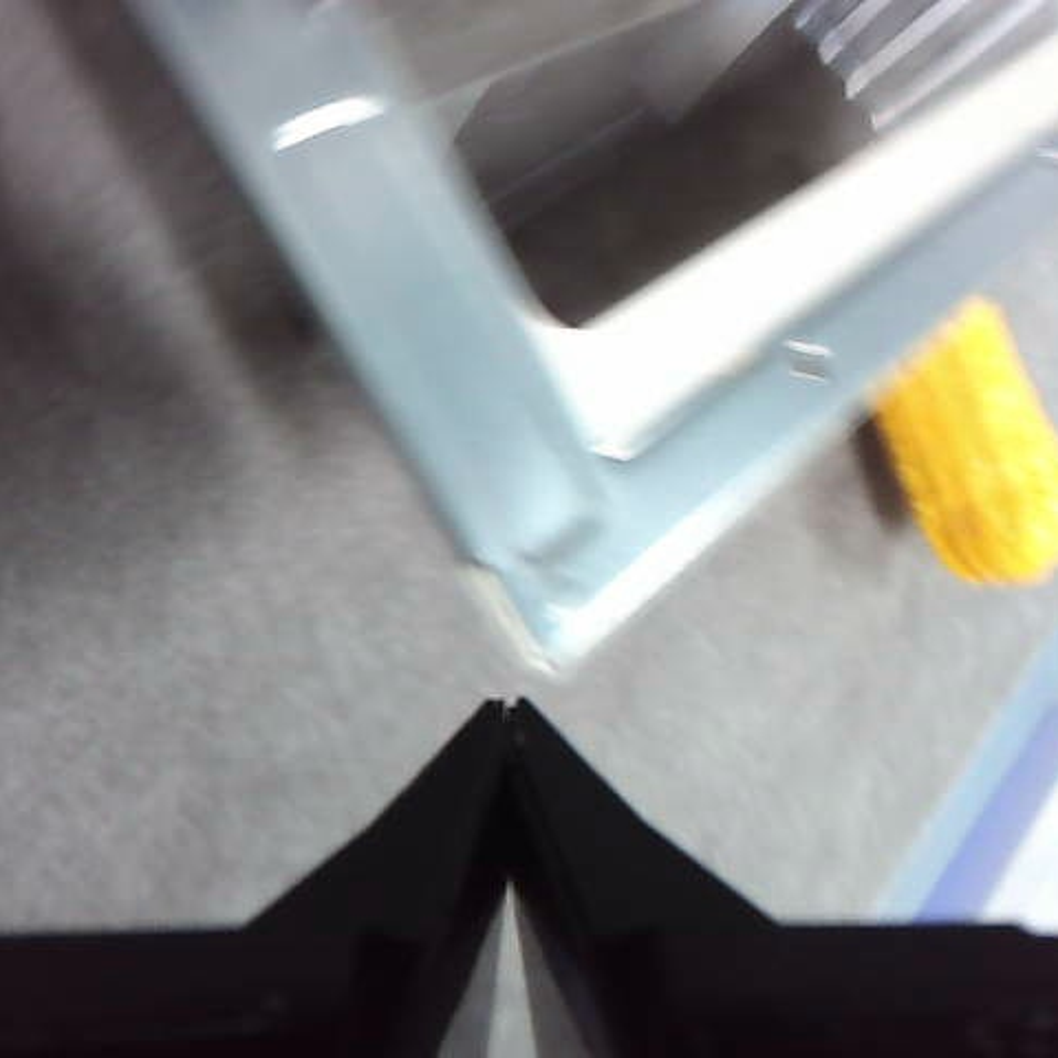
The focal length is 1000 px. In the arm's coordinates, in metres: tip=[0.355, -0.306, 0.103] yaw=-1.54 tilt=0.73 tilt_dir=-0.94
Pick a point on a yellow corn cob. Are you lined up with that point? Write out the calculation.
Yellow corn cob: at (970, 439)
Going straight down, the gripper lands at: (248, 699)
Error right in the picture: about 0.204 m
Error up in the picture: about 0.060 m
Picture right, in the arm's axes = (cos(yaw), sin(yaw)) = (cos(-1.54), sin(-1.54)) = (0.031, -1.000)
Picture up, in the arm's axes = (-sin(yaw), cos(yaw)) = (1.000, 0.031)
Move = error right * picture right + error up * picture up = 0.204 * (0.031, -1.000) + 0.060 * (1.000, 0.031) = (0.066, -0.202) m
Target = tip + move = (0.355, -0.306) + (0.066, -0.202) = (0.421, -0.508) m
Length of the move = sqrt(0.066^2 + (-0.202)^2) = 0.213 m
Lined up (within 0.02 m)? 0.213 >= 0.02, so no
